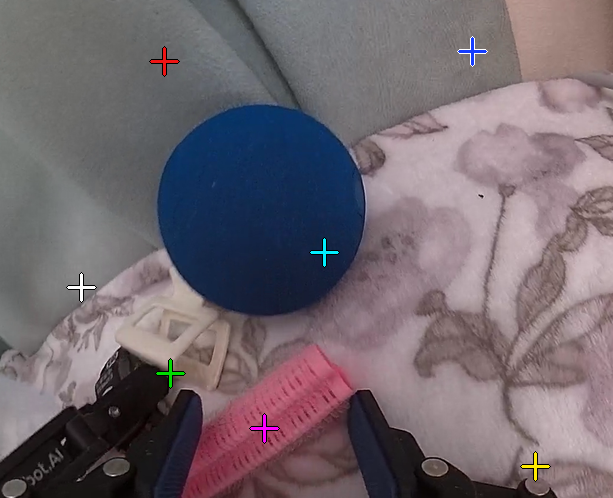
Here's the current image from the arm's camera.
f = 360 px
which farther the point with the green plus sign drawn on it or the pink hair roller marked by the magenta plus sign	the point with the green plus sign drawn on it
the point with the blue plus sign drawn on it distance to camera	15.2 centimetres
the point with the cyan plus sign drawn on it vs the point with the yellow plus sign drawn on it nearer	the point with the yellow plus sign drawn on it
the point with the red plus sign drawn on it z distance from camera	12.3 centimetres
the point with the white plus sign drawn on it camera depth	23.8 centimetres
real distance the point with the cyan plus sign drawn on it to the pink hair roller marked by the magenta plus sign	6.1 centimetres
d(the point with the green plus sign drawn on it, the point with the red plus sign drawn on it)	12.7 centimetres
